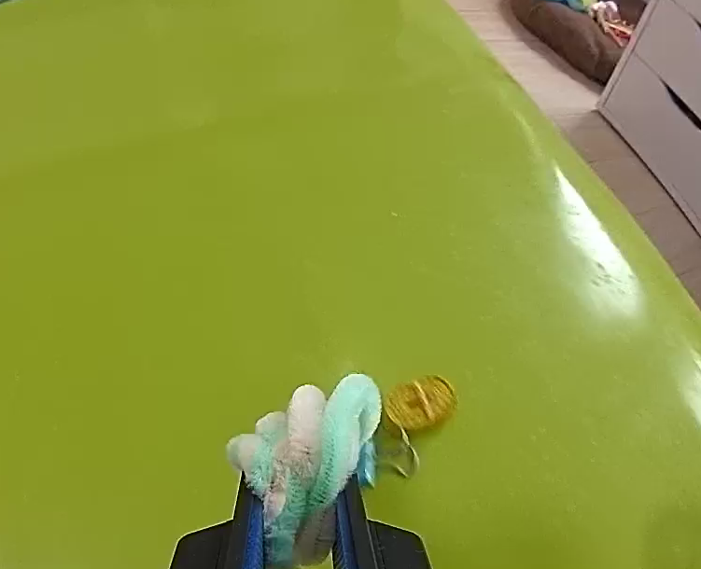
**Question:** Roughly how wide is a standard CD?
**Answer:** A standard CD is about 12 centimetres across.

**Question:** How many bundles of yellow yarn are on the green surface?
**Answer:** There is one bundle of yellow yarn.

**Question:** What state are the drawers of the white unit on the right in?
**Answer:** They are shut.

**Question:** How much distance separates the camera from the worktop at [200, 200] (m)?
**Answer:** 0.282

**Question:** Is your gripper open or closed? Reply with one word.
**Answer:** Closed

